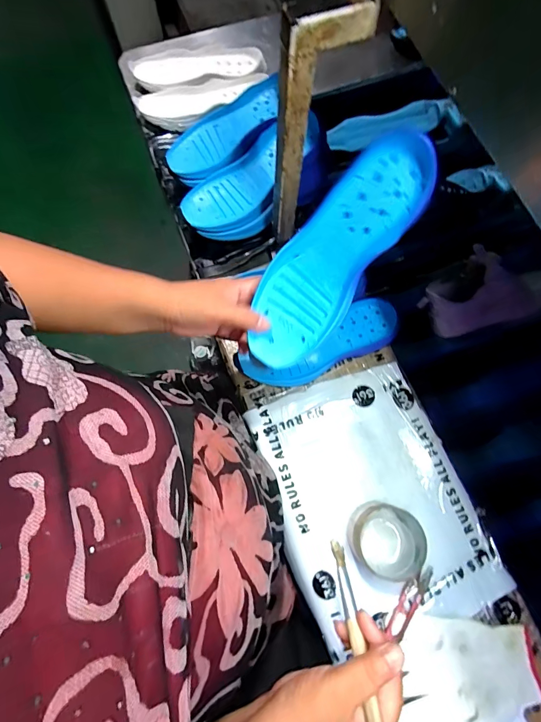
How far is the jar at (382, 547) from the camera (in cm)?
45.0
